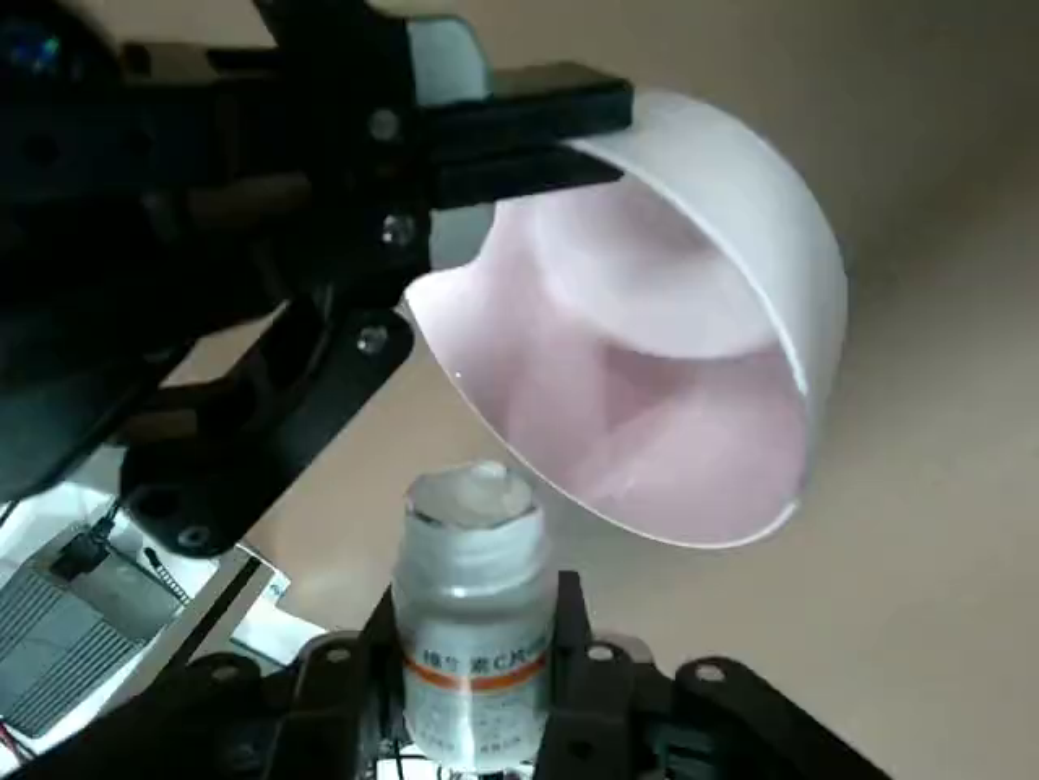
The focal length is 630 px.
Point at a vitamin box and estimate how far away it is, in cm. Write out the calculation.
Position in the image: (468, 626)
Endpoints: (395, 617), (552, 617)
Apparent size = 552 - 395 = 157 px
Real size ~ 3.0 cm
Distance = focal length * real size / apparent size = 630 * 3.0 / 157 = 12.0 cm
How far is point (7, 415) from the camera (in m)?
0.088
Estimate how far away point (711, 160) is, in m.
0.114
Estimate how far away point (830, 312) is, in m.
0.128
